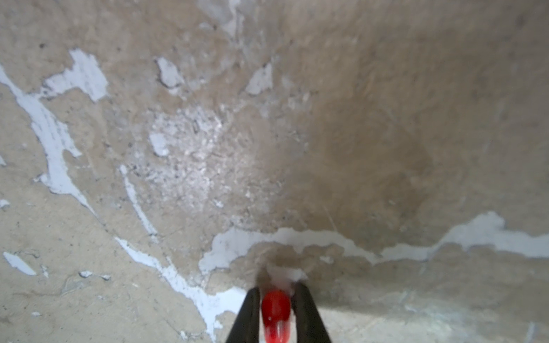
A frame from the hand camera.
Less than 0.04 metres from the camera: is that where the single red sleeve at column 276, row 318 is? Return JSON. Answer: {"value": false}
What's the depth of the tabletop at column 413, row 103 in this frame? Report lengths in m. Return JSON. Answer: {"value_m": 0.059}
Estimate the distance between the camera and the surface at column 270, row 14. Report lengths in m. Return JSON. Answer: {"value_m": 0.056}
What distance separates the surface at column 233, row 244 from the camera? Report lengths in m. Return JSON. Answer: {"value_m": 0.091}
distance camera the surface at column 83, row 60
Report lengths in m. Return JSON. Answer: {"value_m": 0.070}
Give me the depth of the surface at column 77, row 260. Report lengths in m. Return JSON. Answer: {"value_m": 0.114}
How long would a straight line from the single red sleeve at column 276, row 318 to the tabletop at column 413, row 103 be? Report lengths in m. Return JSON. Answer: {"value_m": 0.082}
Which one is farther, camera-wise: the surface at column 318, row 160 or the surface at column 149, row 238? Return JSON. Answer: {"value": "surface at column 149, row 238"}
